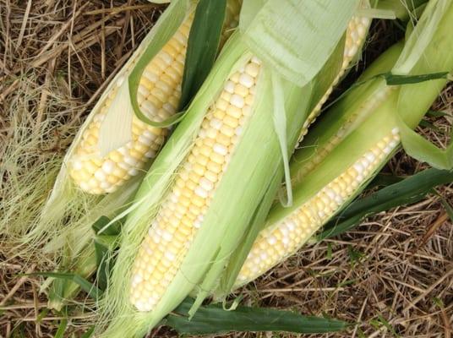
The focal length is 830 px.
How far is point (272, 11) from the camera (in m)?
0.380
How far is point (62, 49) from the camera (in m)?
0.486
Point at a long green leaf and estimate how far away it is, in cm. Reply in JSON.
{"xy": [247, 321], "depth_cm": 49.6}
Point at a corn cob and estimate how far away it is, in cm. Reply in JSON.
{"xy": [206, 177], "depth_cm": 42.9}
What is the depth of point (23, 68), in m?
0.486
